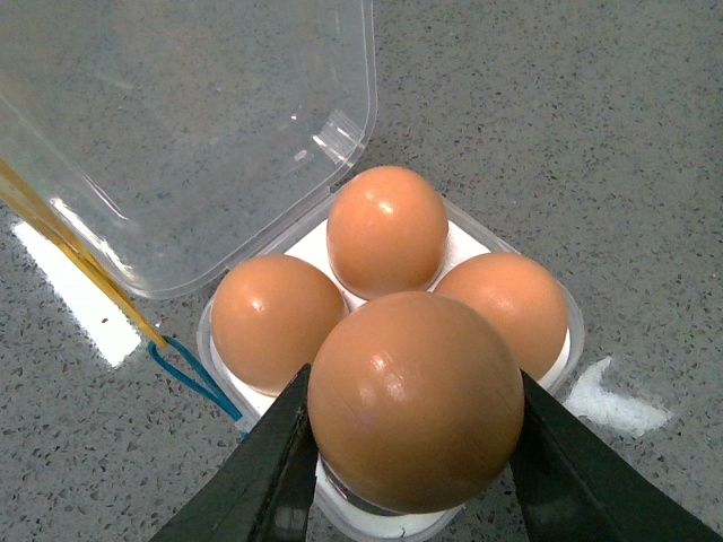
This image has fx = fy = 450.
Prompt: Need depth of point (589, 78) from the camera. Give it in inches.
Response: Depth: 9.3 in.

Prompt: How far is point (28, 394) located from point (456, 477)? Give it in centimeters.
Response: Around 17.7 cm.

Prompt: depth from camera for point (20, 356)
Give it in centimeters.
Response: I'd say 18.1 cm.

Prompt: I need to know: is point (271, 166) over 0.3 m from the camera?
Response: Nope.

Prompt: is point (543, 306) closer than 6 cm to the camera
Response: Nope.

